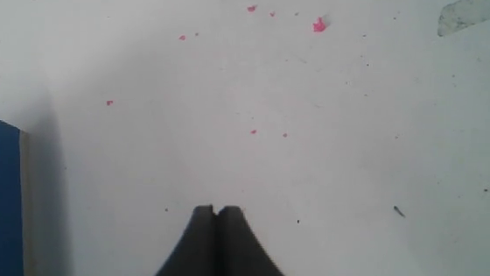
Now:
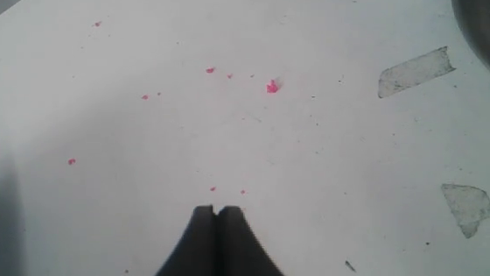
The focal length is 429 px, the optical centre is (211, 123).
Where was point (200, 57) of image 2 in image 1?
out of view
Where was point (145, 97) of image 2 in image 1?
[182, 38]
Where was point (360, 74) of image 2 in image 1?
[417, 10]
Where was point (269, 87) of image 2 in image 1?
[315, 25]
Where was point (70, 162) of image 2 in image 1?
[108, 103]
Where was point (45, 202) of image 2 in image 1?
[84, 142]
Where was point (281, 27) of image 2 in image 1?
out of view
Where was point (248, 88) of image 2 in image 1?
[293, 27]
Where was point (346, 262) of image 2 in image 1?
[395, 207]
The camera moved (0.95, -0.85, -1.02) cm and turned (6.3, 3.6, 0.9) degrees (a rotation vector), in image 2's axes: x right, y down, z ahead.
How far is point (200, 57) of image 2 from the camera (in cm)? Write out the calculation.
In image 1: out of view, so can't triangulate
Depth ≈ 37.6 cm
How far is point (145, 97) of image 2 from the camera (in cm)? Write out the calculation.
In image 1: (182, 38)
Lens distortion: small
Without the rotation = (182, 38) rotated by (-6.3, -3.6, -0.9) degrees = (154, 86)
Shift in y = 86 − 97 = -11 px
Pixels from centre = 86 − 123 = -37 px
Depth = (focal length × move down − pixels from centre × move ahead) ÷ shift = (429 × (-0.85) − (-37) × (-1.02)) ÷ (-11) = (-364.65 − 37.74) ÷ (-11) = -402.39 ÷ (-11) = 36.6 cm
